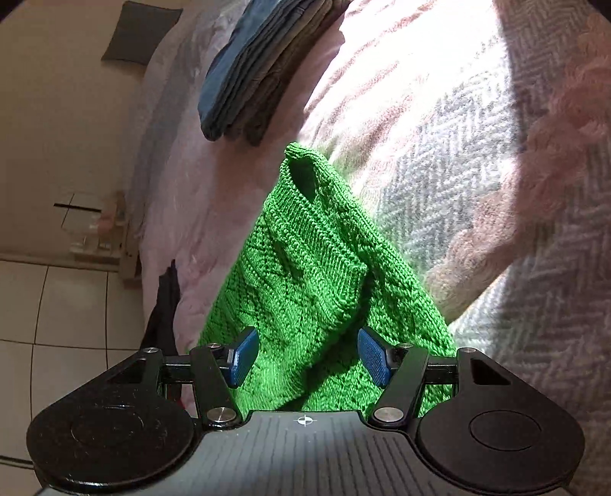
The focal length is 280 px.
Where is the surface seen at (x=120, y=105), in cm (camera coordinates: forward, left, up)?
(131.2, 119.2, 100.9)

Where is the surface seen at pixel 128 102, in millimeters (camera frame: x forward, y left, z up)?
(1325, 1137, 1024)

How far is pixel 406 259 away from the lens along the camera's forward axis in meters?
0.172

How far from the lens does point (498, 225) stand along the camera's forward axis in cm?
12.4

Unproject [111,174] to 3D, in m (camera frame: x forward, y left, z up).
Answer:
(1.618, 1.406, 0.638)

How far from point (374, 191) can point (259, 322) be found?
0.177 meters

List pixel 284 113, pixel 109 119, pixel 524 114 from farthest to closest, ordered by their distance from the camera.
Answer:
pixel 109 119 > pixel 284 113 > pixel 524 114

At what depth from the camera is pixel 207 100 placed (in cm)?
39.3

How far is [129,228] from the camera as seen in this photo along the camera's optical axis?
1701mm

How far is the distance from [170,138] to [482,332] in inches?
50.95

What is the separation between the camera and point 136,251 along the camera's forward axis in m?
1.821

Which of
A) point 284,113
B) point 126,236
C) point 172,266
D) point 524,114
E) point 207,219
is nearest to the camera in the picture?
point 524,114

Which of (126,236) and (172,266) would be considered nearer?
(172,266)

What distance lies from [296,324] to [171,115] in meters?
1.211

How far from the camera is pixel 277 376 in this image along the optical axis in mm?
271

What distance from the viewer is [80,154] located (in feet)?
4.572

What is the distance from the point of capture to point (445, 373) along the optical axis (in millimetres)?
83

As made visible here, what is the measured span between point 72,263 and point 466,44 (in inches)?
109.02

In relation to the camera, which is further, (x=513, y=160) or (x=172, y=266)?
(x=172, y=266)

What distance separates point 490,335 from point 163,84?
1489 mm

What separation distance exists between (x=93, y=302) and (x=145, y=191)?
125.0cm

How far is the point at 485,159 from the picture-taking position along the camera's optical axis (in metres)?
0.126

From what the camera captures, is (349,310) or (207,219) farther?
(207,219)
